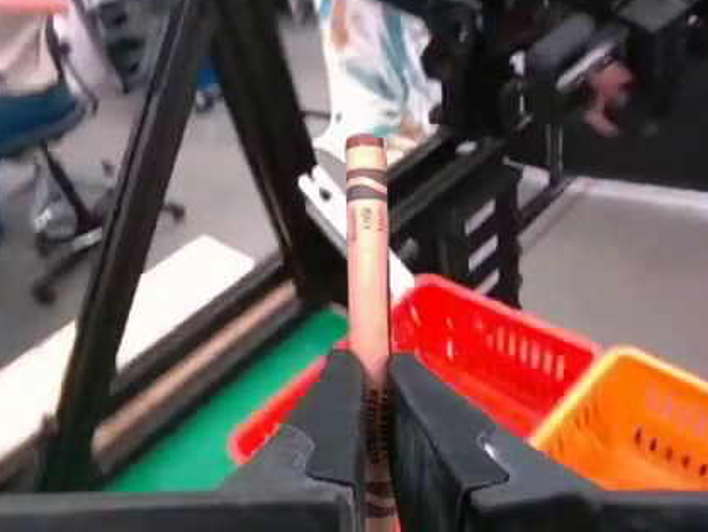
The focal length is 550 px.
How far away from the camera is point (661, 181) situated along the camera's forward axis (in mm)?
1549

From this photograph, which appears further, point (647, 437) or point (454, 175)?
point (454, 175)

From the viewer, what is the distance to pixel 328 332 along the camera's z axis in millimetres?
391

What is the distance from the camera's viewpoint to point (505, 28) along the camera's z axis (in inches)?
17.37

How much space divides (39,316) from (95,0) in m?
2.10

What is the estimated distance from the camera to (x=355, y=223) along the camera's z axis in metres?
0.11

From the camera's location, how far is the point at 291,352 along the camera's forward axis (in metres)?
0.38

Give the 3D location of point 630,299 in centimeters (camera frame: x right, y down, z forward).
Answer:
(63.1, 7.9, 128.5)

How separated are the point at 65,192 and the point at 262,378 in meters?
2.00

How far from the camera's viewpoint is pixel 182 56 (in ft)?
0.90

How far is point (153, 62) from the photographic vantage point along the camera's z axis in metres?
0.27

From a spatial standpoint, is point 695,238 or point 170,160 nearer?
point 170,160

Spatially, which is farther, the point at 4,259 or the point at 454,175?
the point at 4,259

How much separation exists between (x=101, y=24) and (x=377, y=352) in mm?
3567

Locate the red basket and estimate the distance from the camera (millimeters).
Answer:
[498, 342], 304 millimeters

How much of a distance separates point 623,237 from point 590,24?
4.035ft

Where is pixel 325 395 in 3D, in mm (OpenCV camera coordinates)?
(-5, 20, 84)

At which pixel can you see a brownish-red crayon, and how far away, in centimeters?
[367, 272], 10.9 centimeters

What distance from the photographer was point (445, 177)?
484 millimetres
